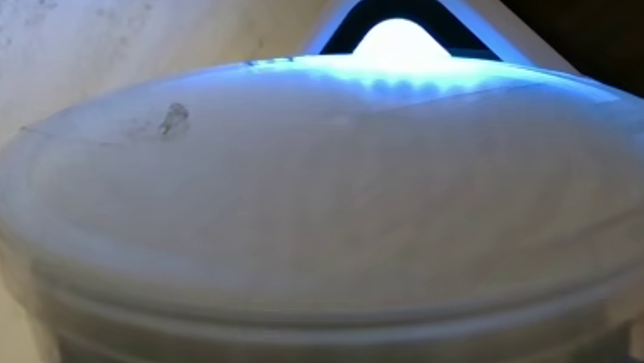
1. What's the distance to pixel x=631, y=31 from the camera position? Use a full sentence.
The camera is separated from pixel x=631, y=31 by 16.4 centimeters.
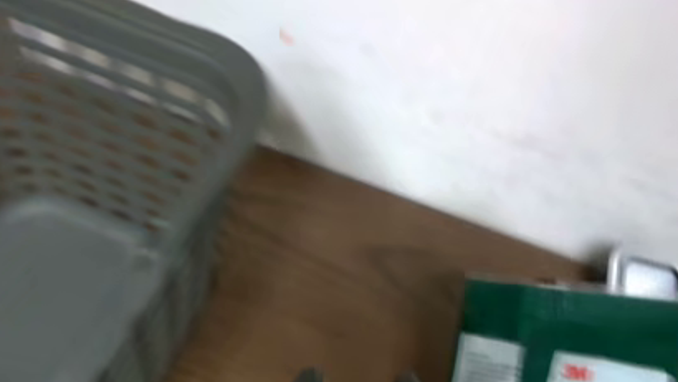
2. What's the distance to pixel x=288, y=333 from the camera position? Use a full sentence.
The camera is separated from pixel x=288, y=333 by 54.6 centimeters.
